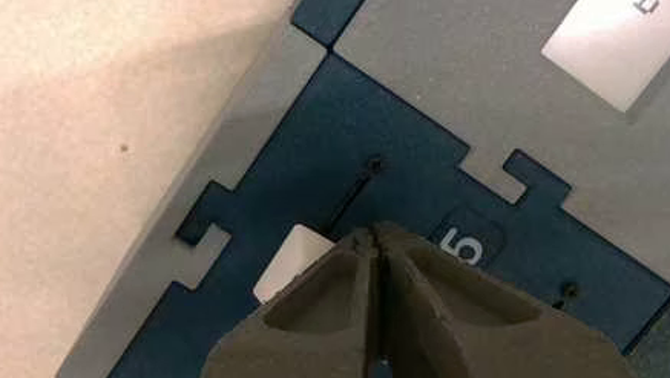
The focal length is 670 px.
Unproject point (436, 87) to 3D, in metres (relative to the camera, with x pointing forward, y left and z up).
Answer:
(0.140, -0.021, 0.022)

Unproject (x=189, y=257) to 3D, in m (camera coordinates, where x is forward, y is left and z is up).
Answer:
(0.149, 0.032, -0.015)

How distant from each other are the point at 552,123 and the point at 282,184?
60mm

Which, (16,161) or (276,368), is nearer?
(276,368)

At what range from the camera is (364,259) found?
0.12m

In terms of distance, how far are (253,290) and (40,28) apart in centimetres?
12.7

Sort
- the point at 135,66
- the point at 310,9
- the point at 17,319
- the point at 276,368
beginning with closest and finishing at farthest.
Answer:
the point at 276,368, the point at 310,9, the point at 135,66, the point at 17,319

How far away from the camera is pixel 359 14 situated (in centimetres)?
13.5

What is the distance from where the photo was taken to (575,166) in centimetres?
14.8

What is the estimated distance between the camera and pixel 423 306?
0.321 feet

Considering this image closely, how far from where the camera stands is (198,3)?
21.6 cm

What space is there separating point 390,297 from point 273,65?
0.05 metres

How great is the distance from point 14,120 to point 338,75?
0.14 meters

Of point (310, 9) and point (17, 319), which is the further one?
point (17, 319)

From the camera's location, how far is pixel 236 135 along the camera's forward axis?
0.462 feet

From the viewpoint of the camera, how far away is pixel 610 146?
0.15m

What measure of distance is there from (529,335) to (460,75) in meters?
0.07

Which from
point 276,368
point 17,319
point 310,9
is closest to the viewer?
point 276,368

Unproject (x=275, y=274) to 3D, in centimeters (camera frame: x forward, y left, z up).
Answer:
(14.8, 1.3, -1.9)

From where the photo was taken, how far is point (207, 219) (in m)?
0.15

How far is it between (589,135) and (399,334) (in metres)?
0.06

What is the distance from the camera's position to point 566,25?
0.454 feet

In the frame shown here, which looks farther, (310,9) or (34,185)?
(34,185)
